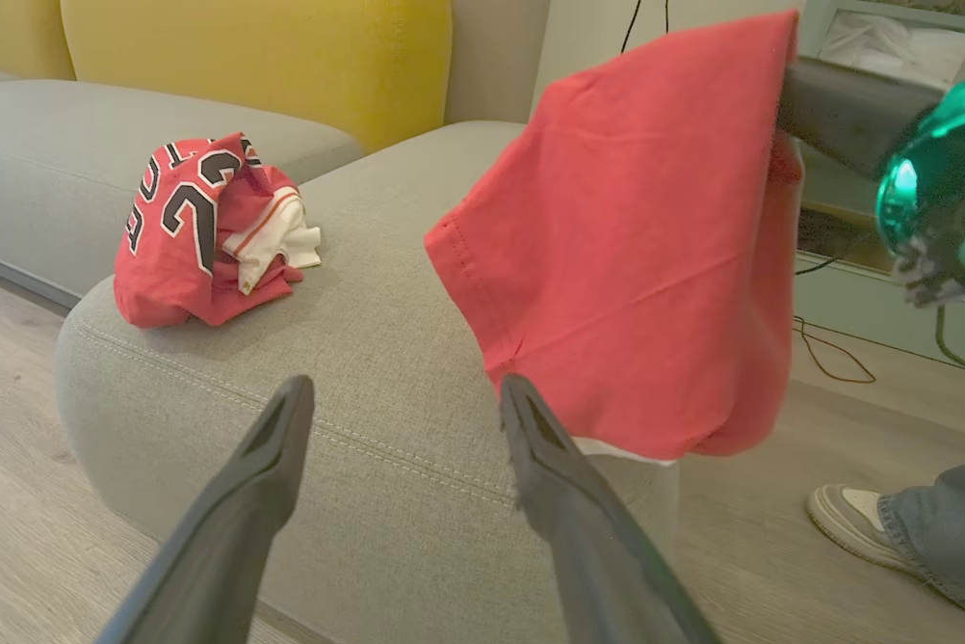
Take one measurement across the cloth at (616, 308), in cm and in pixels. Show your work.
True size ≈ 14.9 cm
Edges: (609, 62), (621, 455)
Size in the image = √((621 - 609)² + (455 - 62)²) = 393 px
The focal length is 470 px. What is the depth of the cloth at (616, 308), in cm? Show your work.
Depth = focal length × true size / size in the image = 470 × 14.9 / 393 = 17.8 cm
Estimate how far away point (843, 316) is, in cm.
114.1
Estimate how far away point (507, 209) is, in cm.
20.3
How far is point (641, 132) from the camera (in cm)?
16.1
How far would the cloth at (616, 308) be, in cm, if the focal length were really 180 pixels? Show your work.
Depth = focal length × true size / size in the image = 180 × 14.9 / 393 = 6.8 cm
